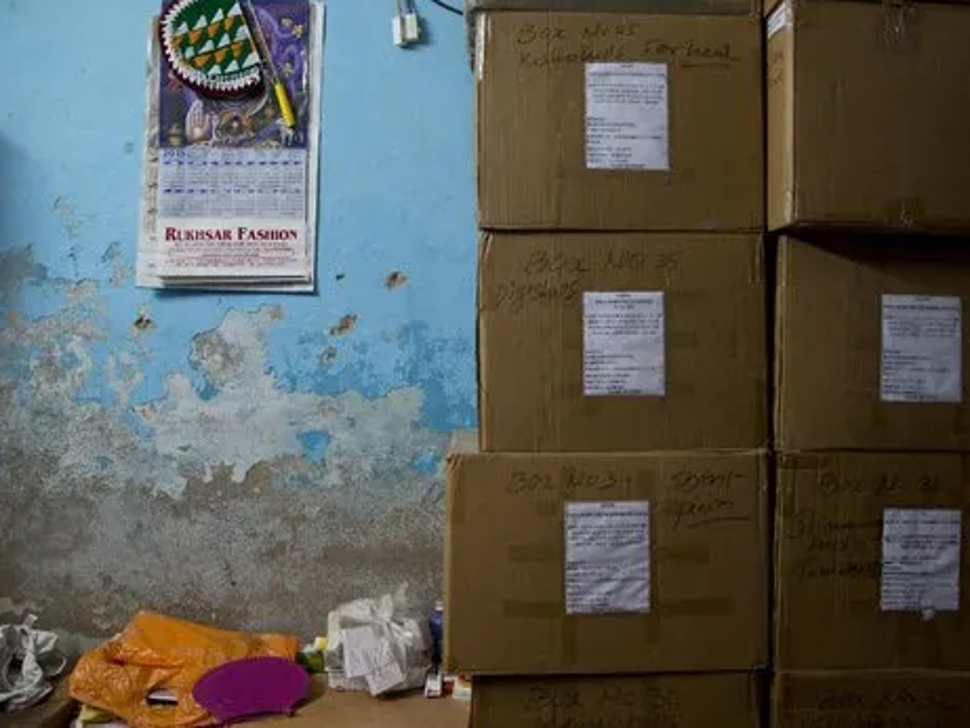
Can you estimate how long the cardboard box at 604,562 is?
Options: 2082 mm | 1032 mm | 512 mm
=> 512 mm
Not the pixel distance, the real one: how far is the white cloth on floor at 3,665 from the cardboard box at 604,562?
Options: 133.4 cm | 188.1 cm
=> 133.4 cm
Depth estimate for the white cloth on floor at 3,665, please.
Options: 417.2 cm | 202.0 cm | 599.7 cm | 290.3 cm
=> 202.0 cm
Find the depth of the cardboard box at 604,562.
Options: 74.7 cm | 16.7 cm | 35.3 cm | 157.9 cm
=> 157.9 cm
